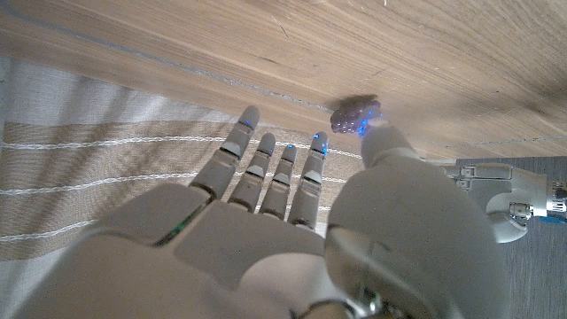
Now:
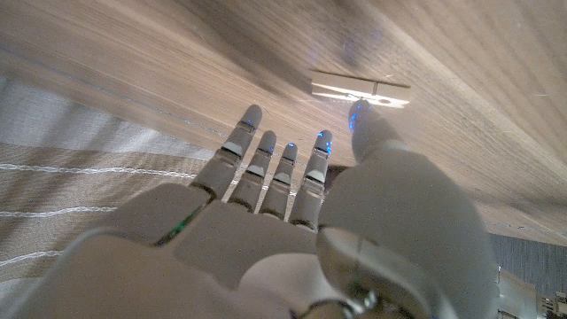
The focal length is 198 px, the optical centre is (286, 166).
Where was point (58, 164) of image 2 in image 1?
[80, 139]
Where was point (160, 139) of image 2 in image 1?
[170, 105]
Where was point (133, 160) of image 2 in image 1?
[148, 129]
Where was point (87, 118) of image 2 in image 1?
[96, 91]
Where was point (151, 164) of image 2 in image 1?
[165, 131]
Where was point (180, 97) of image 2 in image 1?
[193, 34]
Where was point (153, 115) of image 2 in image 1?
[163, 73]
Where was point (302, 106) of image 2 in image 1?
[322, 11]
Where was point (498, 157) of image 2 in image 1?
[523, 32]
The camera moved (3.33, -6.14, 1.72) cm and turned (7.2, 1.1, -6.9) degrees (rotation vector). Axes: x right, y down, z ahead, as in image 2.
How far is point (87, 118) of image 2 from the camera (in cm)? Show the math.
Same point in image 1: (96, 91)
Lens distortion: small, but non-square pixels can throw off triangulation
Estimated depth ≈ 54.0 cm
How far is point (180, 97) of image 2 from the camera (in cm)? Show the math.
Same point in image 1: (193, 34)
Lens distortion: small, but non-square pixels can throw off triangulation
Estimated depth ≈ 28.5 cm
